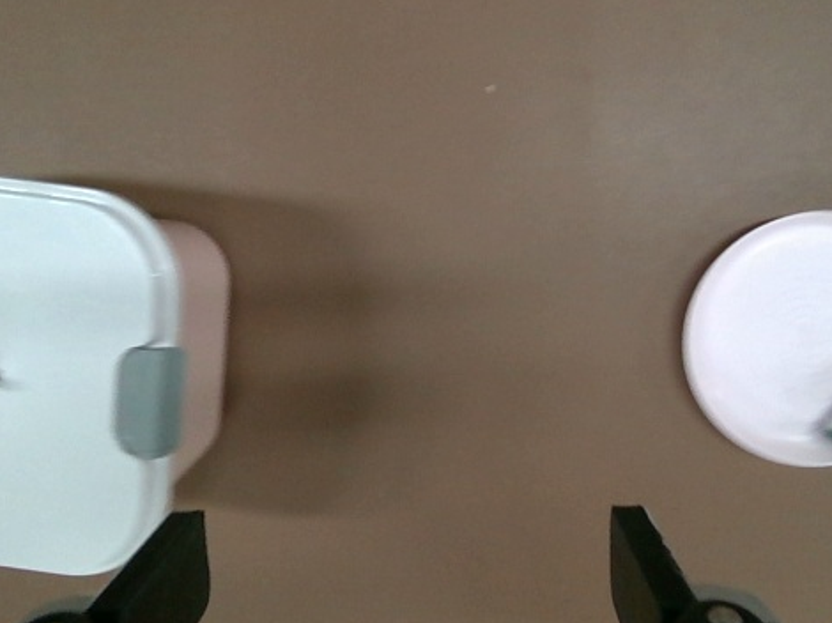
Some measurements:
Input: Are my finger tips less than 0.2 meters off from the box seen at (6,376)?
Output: Nope.
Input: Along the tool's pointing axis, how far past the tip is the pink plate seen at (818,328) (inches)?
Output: 13.2
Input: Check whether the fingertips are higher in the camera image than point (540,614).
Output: Yep.
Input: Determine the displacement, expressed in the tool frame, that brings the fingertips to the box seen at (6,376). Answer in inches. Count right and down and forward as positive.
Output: -10.1, 1.2, 9.6
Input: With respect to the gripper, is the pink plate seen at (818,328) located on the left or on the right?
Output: right
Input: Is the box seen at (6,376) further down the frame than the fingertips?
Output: Nope.
